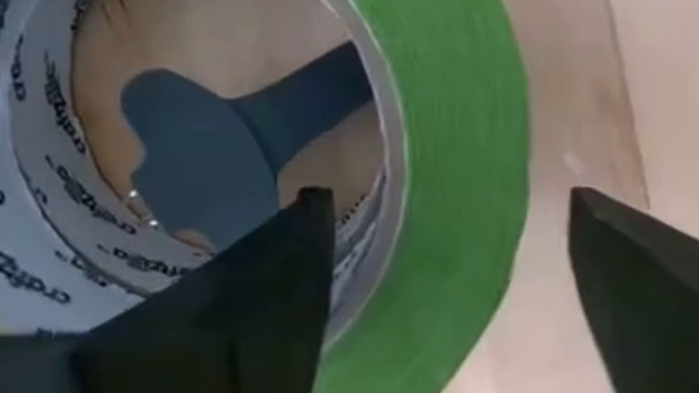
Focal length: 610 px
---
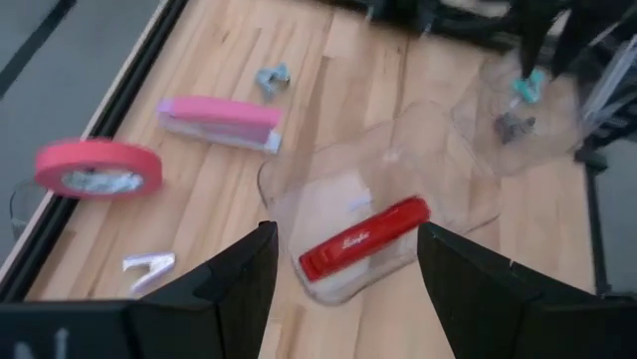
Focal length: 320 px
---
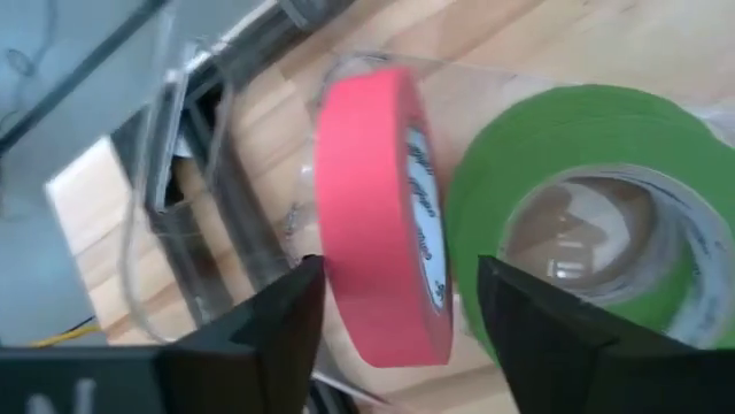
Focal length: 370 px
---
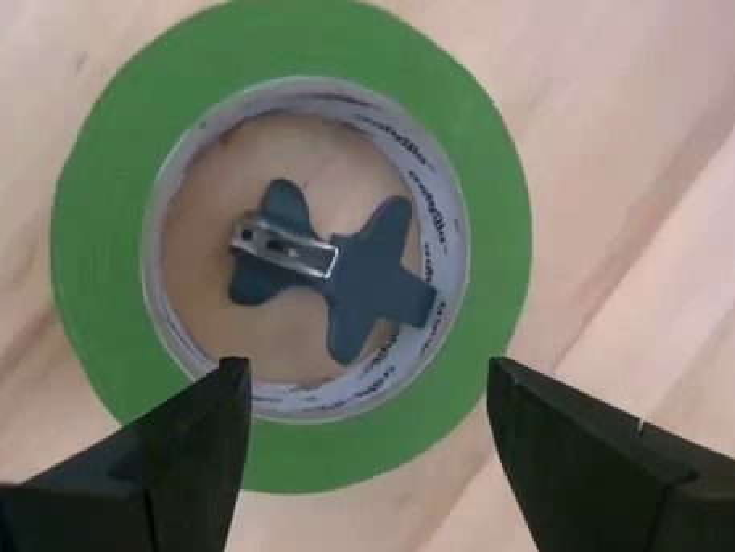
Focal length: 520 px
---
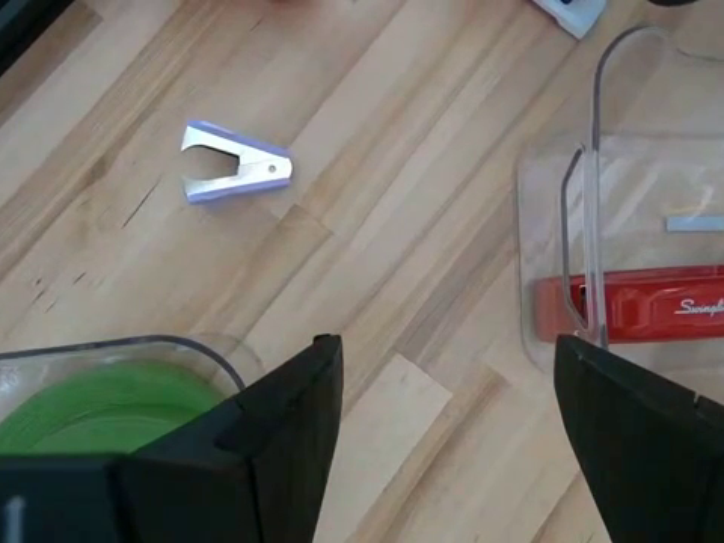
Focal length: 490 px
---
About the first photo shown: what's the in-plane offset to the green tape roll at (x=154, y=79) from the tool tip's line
0.050 meters left; 0.027 meters up
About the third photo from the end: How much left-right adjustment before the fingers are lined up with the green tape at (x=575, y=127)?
0.074 meters right
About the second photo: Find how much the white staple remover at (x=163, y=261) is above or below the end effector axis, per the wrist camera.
0.166 meters down
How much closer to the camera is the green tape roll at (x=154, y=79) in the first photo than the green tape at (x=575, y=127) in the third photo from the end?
0.055 meters
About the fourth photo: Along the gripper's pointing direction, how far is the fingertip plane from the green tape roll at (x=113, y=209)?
Roughly 0.016 meters
